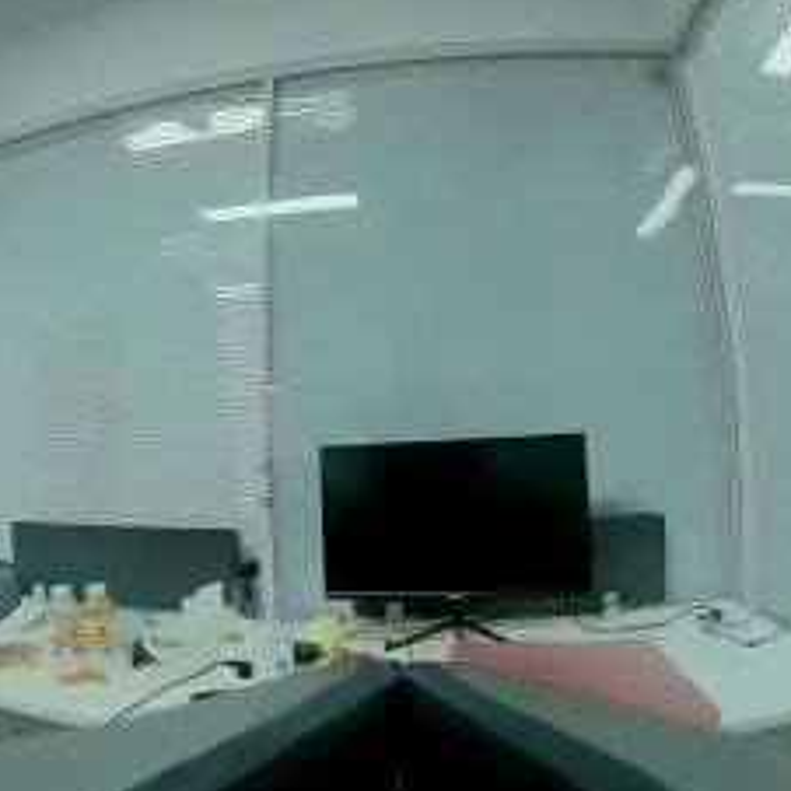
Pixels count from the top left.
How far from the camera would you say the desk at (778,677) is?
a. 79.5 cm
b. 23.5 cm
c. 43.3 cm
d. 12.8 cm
a
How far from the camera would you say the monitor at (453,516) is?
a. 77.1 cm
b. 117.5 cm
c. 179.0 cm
b
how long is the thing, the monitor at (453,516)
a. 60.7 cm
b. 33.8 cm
a
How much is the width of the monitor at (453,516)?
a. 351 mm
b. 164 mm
a
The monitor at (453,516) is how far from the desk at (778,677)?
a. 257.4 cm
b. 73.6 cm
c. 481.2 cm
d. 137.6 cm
b
